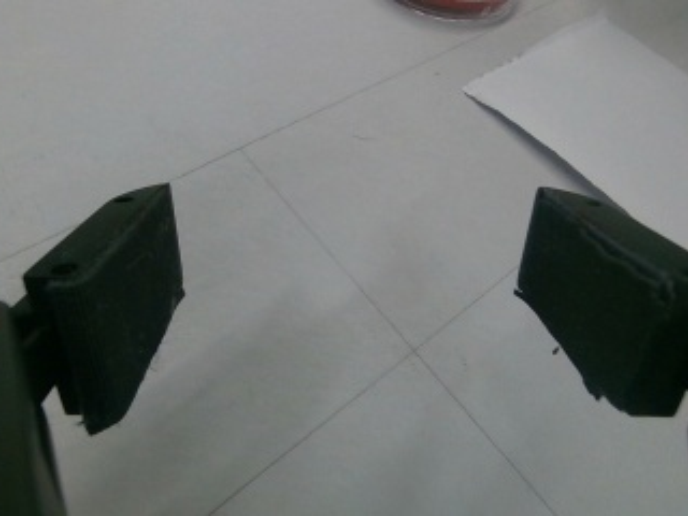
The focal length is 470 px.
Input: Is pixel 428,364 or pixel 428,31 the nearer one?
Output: pixel 428,364
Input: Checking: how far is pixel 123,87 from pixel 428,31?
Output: ~0.137 m
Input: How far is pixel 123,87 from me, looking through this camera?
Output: ~0.172 m
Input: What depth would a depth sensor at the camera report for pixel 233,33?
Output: ~0.197 m
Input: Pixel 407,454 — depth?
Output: ~0.122 m
